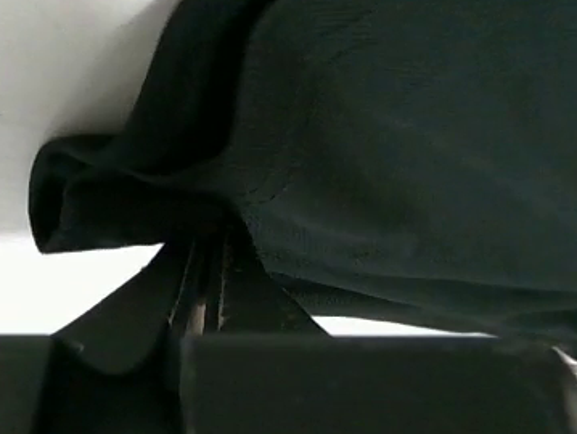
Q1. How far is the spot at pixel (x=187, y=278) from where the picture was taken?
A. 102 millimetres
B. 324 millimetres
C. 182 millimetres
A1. A. 102 millimetres

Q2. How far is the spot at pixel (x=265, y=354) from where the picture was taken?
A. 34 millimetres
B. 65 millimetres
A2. A. 34 millimetres

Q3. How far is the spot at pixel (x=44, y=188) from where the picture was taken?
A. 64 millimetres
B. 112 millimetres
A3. B. 112 millimetres

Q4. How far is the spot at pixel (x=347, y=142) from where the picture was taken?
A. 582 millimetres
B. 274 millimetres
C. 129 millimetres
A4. C. 129 millimetres

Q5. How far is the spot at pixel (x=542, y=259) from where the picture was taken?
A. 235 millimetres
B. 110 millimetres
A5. A. 235 millimetres

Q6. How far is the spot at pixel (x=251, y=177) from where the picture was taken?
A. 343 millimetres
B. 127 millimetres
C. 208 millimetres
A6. B. 127 millimetres

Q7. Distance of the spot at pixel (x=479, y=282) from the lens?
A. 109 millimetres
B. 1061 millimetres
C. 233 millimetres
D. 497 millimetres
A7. C. 233 millimetres

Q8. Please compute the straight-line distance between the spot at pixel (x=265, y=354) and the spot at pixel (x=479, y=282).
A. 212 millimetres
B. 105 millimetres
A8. A. 212 millimetres

